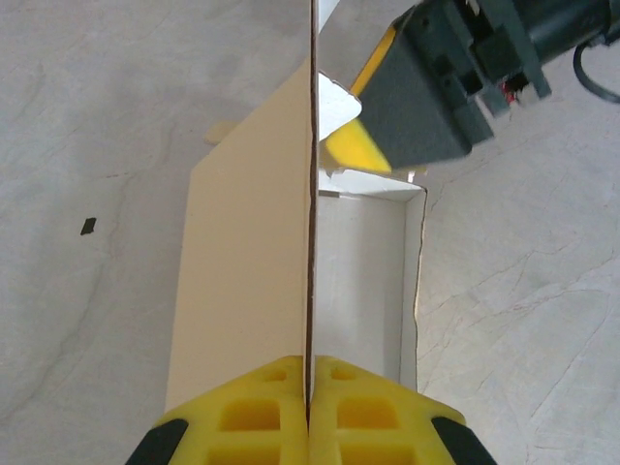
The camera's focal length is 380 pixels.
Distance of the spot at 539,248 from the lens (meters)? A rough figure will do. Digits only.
0.30
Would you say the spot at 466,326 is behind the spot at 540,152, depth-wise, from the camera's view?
No.
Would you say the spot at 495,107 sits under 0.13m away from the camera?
No.
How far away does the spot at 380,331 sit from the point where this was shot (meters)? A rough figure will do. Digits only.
0.26
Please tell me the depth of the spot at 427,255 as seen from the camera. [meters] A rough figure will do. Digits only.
0.30
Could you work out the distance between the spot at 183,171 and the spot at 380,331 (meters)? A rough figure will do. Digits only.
0.20
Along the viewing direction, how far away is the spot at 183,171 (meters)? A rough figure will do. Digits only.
0.31
